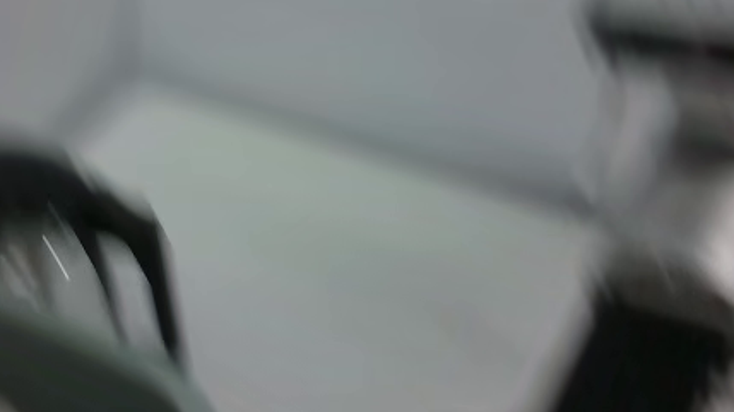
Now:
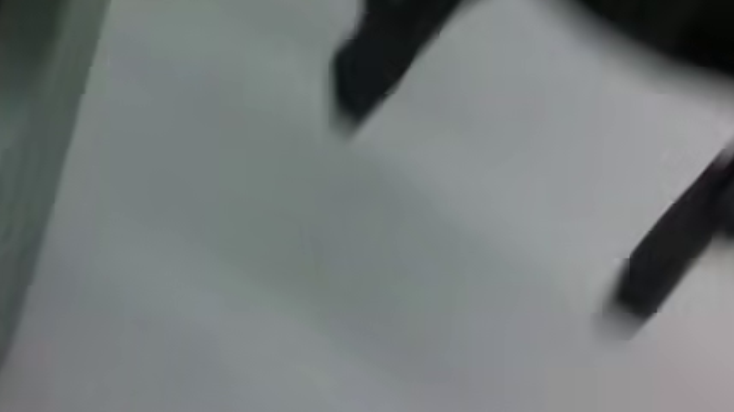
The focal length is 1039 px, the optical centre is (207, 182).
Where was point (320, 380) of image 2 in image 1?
out of view
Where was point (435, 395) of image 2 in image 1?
out of view
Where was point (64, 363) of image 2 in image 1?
out of view
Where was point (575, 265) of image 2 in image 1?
out of view
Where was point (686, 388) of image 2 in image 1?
out of view
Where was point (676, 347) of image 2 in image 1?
out of view
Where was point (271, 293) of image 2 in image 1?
out of view
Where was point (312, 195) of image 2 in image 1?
out of view
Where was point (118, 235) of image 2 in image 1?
out of view
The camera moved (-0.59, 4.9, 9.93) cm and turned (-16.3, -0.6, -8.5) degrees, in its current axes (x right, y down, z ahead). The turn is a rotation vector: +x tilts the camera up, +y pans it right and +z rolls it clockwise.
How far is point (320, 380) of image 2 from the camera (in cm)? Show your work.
Match in image 1: out of view, so can't triangulate
Depth by eye ≈ 33.3 cm
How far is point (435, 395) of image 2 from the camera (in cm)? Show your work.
Match in image 1: out of view, so can't triangulate
Depth by eye ≈ 34.1 cm
